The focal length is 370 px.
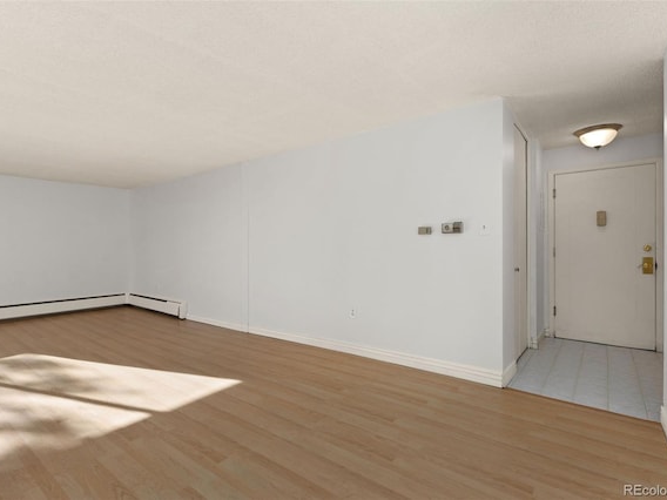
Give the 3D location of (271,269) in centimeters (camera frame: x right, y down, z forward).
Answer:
(-86, 27, 512)

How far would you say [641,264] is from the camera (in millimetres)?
4413

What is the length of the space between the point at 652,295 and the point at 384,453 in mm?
4029

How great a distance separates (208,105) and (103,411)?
2657 mm

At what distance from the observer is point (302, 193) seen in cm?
474

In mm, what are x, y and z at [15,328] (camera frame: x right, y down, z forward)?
(-4962, 1219, 5667)

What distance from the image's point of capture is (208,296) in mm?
6084

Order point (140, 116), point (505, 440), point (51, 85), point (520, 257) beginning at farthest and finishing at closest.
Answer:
point (520, 257), point (140, 116), point (51, 85), point (505, 440)

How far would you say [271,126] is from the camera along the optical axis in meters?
3.92

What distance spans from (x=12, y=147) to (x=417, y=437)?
561 centimetres

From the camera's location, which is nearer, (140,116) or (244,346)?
(140,116)

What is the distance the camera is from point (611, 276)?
4595mm

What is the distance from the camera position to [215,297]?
5.96 meters

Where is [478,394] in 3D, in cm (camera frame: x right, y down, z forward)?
(120, 120, 311)

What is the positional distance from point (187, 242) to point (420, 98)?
4798 mm

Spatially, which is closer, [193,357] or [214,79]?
[214,79]

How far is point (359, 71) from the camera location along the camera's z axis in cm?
270

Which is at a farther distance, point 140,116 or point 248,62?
point 140,116

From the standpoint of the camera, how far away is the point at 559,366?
3.81 meters

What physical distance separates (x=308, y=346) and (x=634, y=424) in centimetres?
311

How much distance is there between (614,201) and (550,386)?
2643 mm

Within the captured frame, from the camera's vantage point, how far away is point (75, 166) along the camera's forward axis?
564cm

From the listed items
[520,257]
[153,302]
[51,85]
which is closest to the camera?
[51,85]
